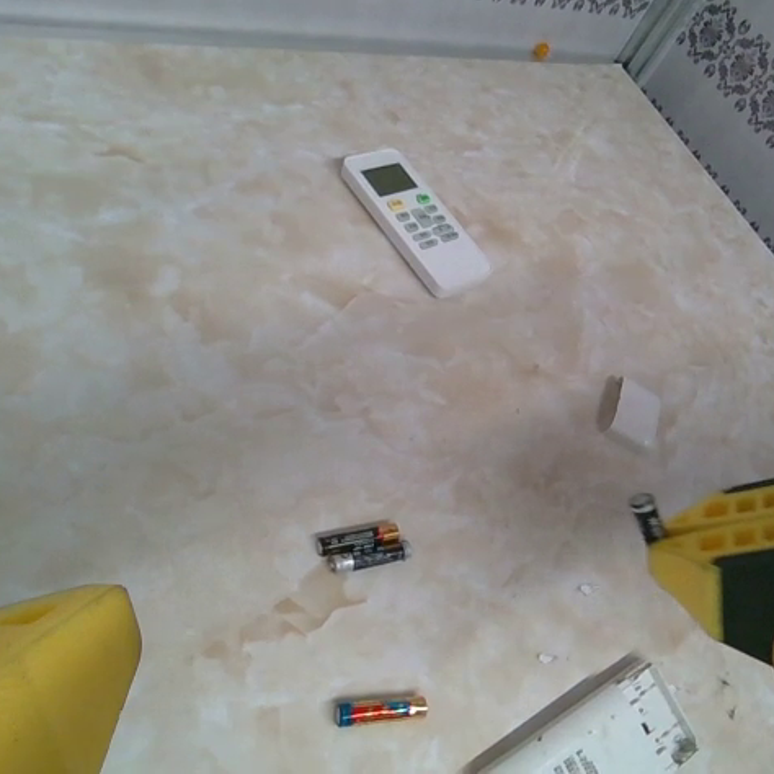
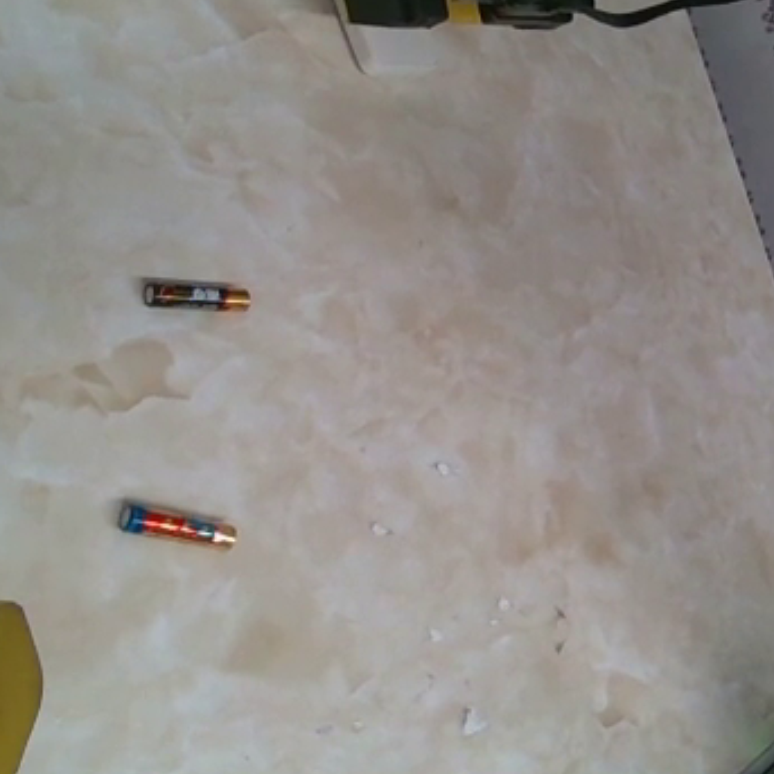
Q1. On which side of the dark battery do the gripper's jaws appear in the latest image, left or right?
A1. Right

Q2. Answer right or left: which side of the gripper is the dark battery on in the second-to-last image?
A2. Right

